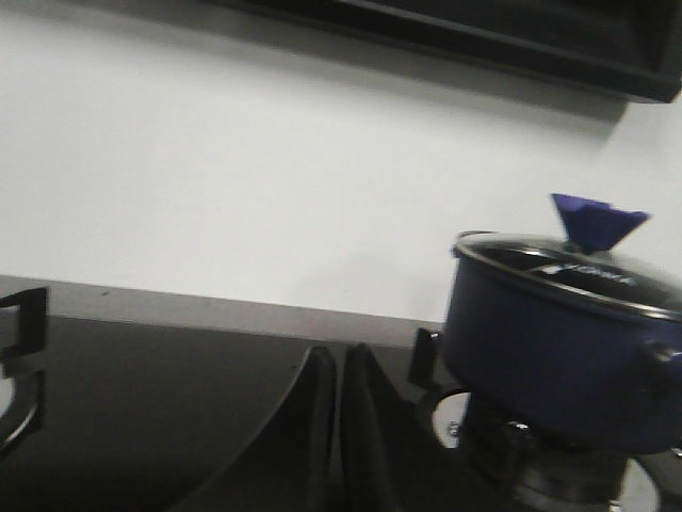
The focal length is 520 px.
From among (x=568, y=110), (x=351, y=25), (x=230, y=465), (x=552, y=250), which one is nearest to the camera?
(x=230, y=465)

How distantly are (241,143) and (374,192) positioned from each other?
0.156 meters

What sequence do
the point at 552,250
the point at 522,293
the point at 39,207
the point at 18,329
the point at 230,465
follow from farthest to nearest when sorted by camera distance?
the point at 39,207, the point at 18,329, the point at 552,250, the point at 522,293, the point at 230,465

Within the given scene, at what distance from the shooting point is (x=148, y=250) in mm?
560

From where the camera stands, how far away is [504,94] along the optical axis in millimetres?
597

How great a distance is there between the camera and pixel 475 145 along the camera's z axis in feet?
1.980

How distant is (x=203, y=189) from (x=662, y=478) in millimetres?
472

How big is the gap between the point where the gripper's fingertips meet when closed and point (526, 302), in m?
0.209

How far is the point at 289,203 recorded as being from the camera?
0.576 metres

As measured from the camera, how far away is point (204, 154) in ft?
1.790

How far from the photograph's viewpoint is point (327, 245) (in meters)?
0.598

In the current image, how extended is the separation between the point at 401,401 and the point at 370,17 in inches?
17.84

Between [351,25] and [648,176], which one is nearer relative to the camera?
[351,25]

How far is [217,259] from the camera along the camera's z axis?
0.577 metres

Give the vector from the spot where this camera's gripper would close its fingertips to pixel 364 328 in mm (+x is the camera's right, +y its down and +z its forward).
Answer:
(26, 70, 466)

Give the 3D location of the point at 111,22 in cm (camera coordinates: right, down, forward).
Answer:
(-21.8, -20.0, 50.1)

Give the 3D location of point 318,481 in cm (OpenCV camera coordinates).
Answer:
(-0.3, 3.0, 6.5)

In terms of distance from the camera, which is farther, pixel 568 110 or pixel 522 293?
pixel 568 110

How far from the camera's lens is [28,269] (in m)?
0.543

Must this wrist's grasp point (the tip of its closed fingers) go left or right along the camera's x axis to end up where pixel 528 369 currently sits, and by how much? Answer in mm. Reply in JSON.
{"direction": "right", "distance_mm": 107}

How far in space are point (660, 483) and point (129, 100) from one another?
55.1 cm

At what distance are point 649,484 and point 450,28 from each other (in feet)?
1.325

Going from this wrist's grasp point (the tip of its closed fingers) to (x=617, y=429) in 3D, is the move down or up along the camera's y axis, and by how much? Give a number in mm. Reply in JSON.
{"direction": "down", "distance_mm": 72}

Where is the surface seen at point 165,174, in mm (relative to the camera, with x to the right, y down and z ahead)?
(-181, -62, 543)

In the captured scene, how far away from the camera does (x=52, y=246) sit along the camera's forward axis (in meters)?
0.541

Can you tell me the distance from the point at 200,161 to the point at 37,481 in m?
0.335

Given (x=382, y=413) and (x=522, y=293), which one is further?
(x=522, y=293)
